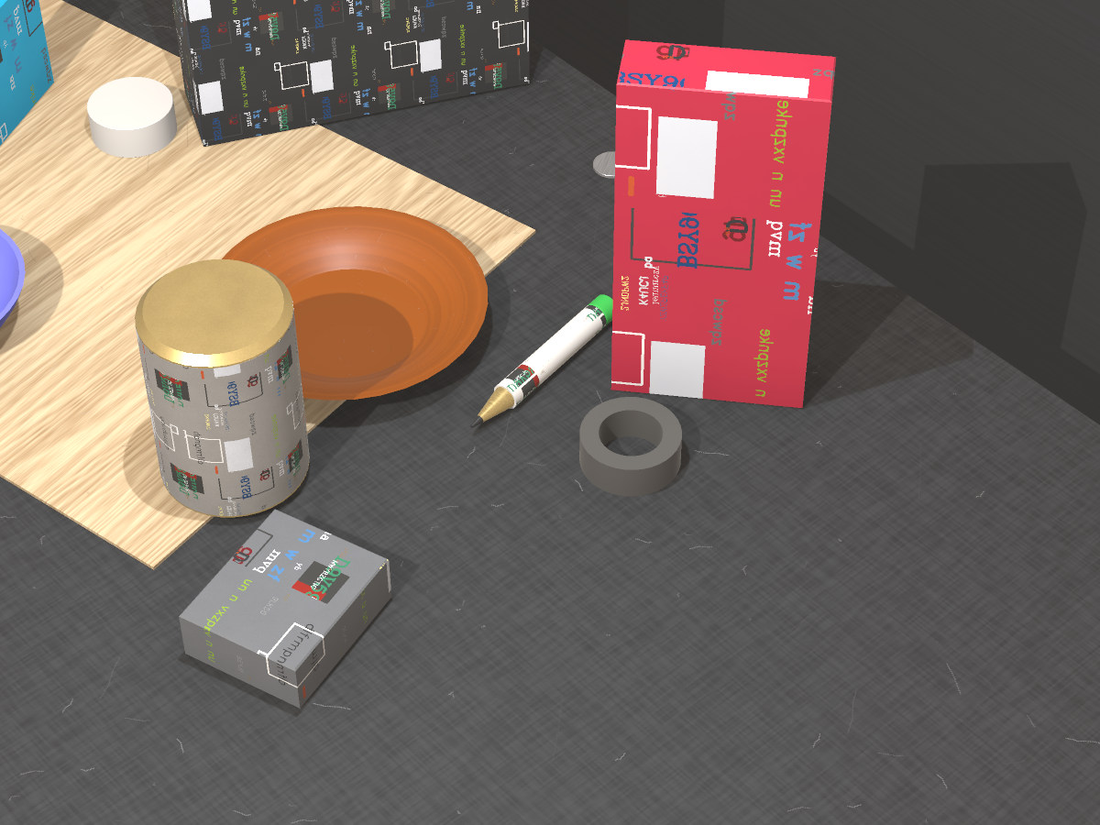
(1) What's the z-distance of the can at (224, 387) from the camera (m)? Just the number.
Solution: 1.13
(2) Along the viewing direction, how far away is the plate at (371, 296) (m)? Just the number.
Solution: 1.30
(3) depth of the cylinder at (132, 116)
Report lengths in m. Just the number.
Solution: 1.39
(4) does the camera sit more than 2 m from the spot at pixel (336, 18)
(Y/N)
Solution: N.
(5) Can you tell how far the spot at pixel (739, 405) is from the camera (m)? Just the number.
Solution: 1.25
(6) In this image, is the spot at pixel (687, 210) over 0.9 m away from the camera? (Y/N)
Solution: Y.
